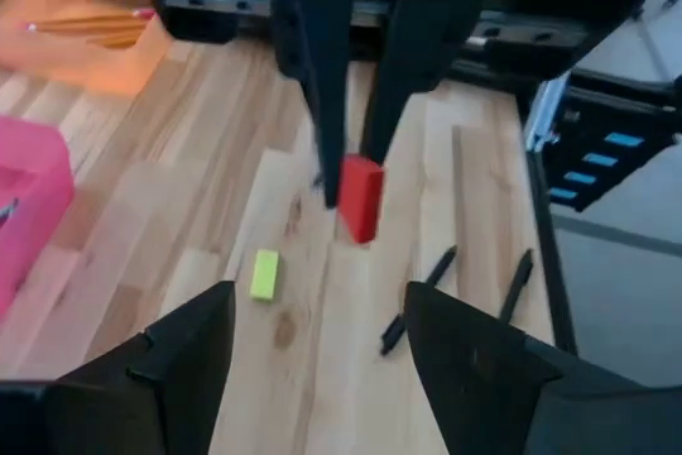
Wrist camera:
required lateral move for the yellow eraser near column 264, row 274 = left
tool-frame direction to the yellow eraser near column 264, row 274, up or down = down
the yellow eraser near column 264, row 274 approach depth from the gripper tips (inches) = 9.8
